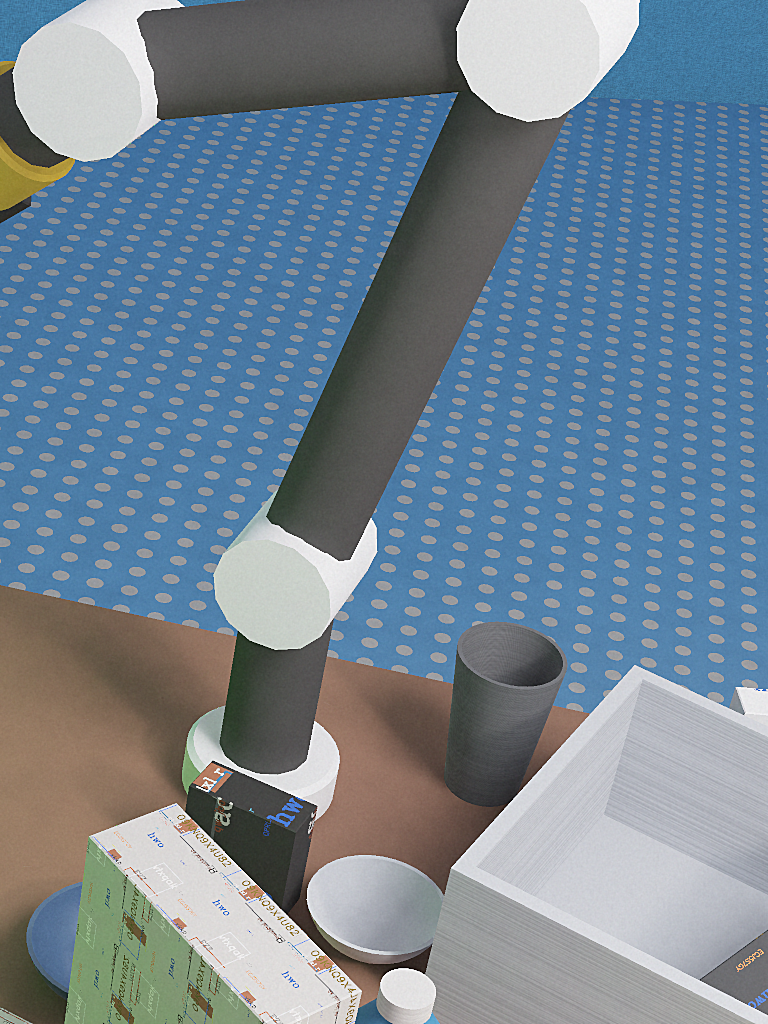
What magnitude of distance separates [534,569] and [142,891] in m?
2.35

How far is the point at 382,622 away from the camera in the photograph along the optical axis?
10.673 feet

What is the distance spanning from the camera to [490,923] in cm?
128.9

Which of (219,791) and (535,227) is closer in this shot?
(219,791)

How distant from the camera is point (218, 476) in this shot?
11.522 ft

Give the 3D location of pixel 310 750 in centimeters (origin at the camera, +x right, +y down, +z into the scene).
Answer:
(-4.9, 15.8, 149.3)

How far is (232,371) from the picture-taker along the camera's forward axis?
3800 millimetres

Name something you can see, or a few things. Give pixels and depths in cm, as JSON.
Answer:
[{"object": "bowl", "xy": [375, 908], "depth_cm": 142.0}]

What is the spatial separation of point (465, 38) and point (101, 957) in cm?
51.3

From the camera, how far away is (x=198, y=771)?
1462 mm

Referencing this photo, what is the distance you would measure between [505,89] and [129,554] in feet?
7.15

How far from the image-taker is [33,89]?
1.23 m

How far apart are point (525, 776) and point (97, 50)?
61.6cm

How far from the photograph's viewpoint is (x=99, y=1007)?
1183 mm

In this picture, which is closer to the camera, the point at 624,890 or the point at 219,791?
the point at 219,791

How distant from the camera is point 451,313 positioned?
127.0 cm

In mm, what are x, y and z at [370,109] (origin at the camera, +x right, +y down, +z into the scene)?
(-29, -872, 4873)

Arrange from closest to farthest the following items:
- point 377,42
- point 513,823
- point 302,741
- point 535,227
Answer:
point 377,42 → point 513,823 → point 302,741 → point 535,227
